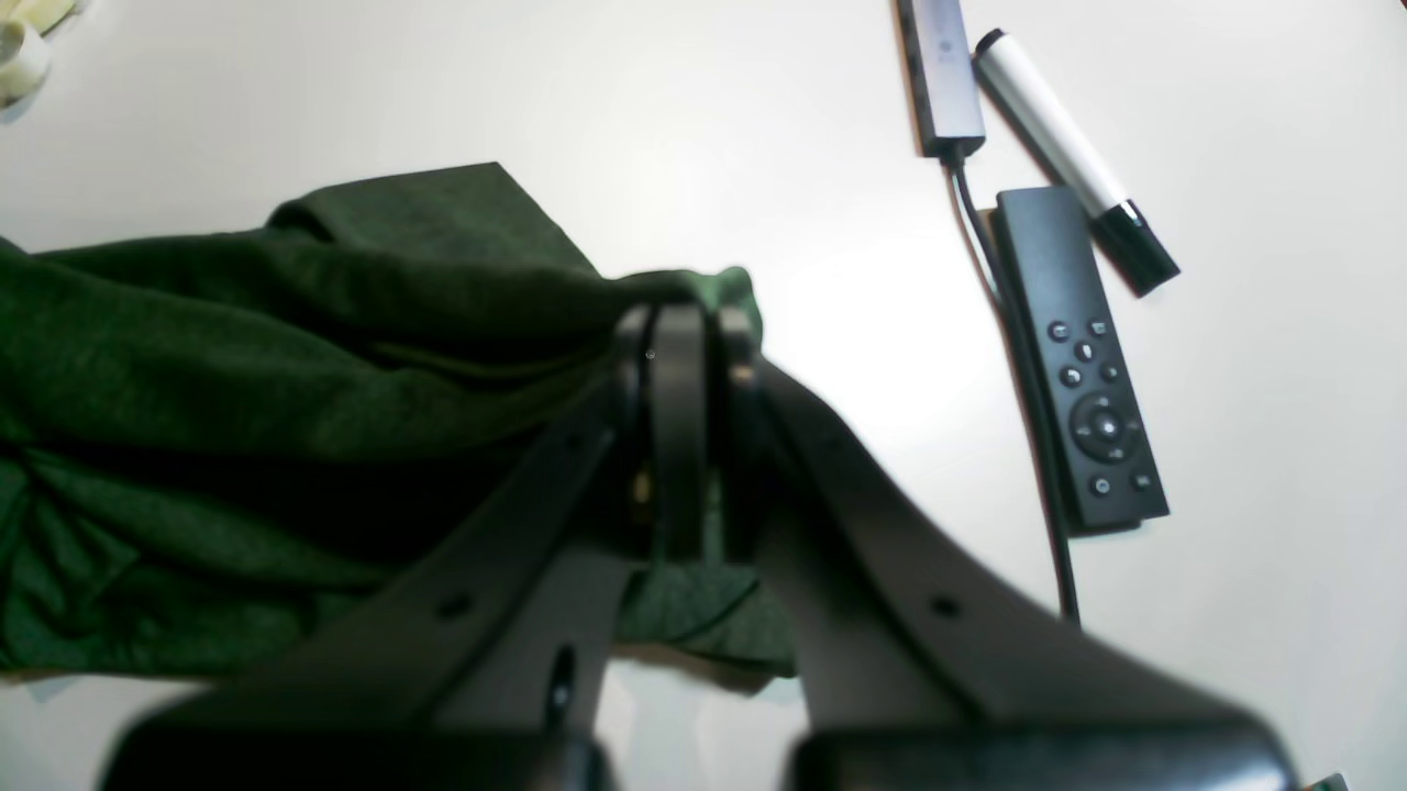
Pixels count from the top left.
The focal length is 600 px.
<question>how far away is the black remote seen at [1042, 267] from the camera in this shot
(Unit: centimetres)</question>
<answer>It's 26.9 cm away.</answer>
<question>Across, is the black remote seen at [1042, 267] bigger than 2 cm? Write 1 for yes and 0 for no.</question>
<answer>1</answer>
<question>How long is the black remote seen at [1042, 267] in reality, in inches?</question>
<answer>It measures roughly 6.1 in.</answer>
